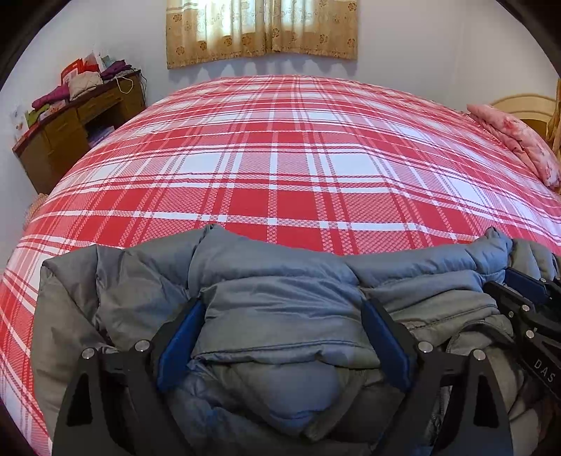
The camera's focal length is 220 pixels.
* **the red plaid bed at <280, 158> camera depth (mm):** 206
* **estimated 3D distance, pixel <267, 235> to pixel <194, 181> (mm):** 96
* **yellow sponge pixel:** No yellow sponge visible.
